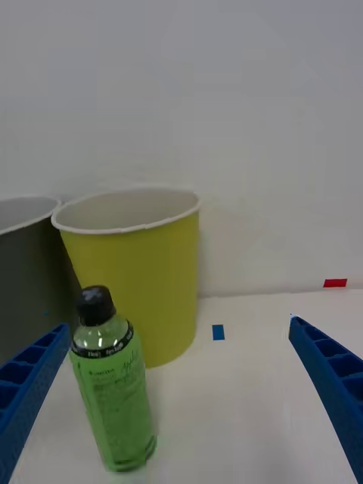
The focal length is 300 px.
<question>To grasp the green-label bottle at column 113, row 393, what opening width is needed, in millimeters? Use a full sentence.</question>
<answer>The true width of the green-label bottle at column 113, row 393 is 61 mm.</answer>
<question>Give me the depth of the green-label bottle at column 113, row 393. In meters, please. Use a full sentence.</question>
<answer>The camera is separated from the green-label bottle at column 113, row 393 by 0.258 m.</answer>
